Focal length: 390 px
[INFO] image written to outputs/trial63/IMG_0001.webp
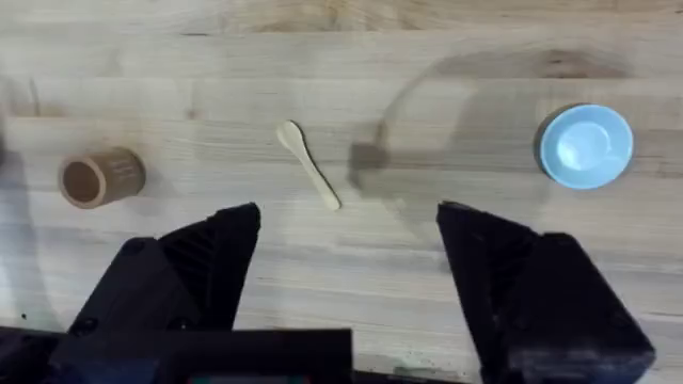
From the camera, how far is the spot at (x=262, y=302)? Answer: approximately 46.6 cm
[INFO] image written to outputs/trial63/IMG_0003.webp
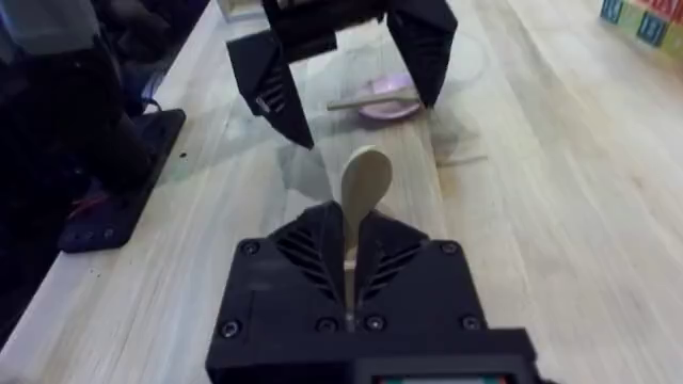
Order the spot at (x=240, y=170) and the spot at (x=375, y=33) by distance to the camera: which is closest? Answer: the spot at (x=240, y=170)
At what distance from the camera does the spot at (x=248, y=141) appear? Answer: approximately 42.9 cm
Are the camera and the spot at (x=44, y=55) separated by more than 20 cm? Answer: yes
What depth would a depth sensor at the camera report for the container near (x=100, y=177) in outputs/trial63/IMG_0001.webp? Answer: approximately 40.4 cm
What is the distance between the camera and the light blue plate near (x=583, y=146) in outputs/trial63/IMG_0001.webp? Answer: approximately 37.1 cm
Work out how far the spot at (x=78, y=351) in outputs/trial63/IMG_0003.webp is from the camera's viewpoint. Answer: approximately 29.4 cm
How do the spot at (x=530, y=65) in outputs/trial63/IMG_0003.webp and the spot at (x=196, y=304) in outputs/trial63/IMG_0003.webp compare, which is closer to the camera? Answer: the spot at (x=196, y=304) in outputs/trial63/IMG_0003.webp
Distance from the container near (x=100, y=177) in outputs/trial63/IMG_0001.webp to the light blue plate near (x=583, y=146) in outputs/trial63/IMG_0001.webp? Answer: approximately 48.4 cm
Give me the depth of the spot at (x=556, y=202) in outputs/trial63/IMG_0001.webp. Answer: approximately 39.0 cm
